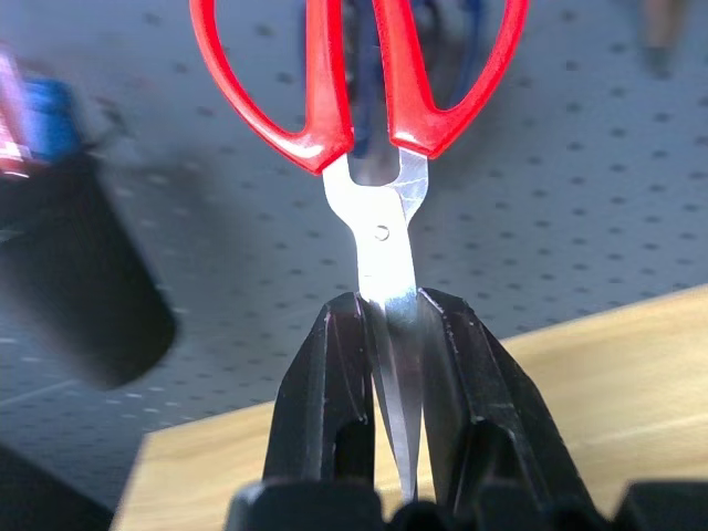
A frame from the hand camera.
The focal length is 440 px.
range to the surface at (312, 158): 4.0 inches
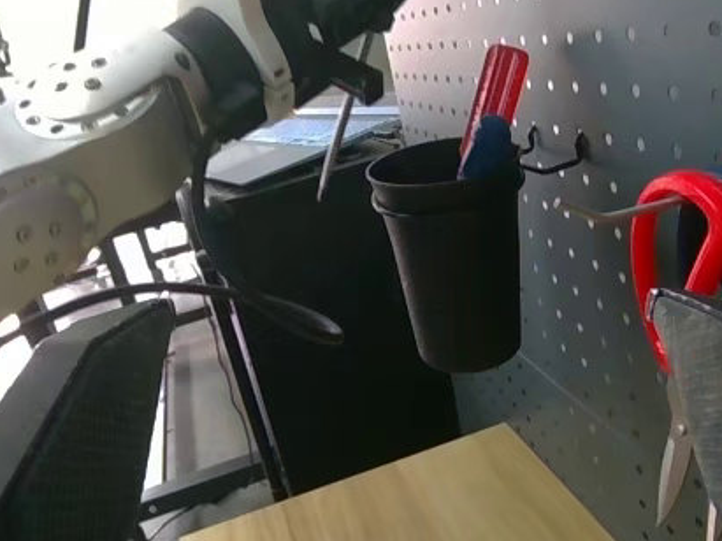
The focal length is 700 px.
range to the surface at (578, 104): 13.4 inches
